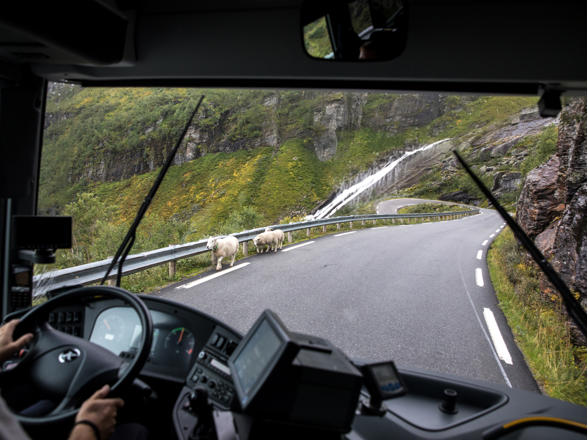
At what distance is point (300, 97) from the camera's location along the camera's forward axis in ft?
9.59

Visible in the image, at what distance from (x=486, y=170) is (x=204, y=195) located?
9.19 ft

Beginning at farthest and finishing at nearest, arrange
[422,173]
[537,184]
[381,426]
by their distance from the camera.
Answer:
1. [537,184]
2. [422,173]
3. [381,426]

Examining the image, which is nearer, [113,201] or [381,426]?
[381,426]

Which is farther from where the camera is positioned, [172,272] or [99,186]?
[172,272]

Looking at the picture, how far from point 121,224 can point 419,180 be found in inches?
134

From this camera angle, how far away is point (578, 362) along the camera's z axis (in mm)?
3901

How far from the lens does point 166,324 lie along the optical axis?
207 centimetres

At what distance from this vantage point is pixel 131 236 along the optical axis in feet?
7.38

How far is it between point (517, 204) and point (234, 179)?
818cm

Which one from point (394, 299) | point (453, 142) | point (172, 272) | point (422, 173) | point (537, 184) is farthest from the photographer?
point (537, 184)

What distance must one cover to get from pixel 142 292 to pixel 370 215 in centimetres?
1495

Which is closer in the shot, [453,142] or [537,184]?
[453,142]

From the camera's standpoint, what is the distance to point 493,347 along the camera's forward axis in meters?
4.20

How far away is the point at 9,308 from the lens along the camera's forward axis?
249 centimetres

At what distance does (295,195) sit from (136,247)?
4.34 metres

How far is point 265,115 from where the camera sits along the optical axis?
3.05m

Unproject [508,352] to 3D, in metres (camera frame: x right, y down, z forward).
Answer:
(2.44, 1.51, 4.08)

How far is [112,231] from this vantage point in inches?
142

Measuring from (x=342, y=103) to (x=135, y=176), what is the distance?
1.94m

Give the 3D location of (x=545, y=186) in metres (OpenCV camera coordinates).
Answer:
(5.84, -0.78, 8.38)

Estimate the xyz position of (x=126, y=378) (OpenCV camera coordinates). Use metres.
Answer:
(-0.74, 0.70, 1.54)

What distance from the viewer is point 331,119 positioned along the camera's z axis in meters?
3.38
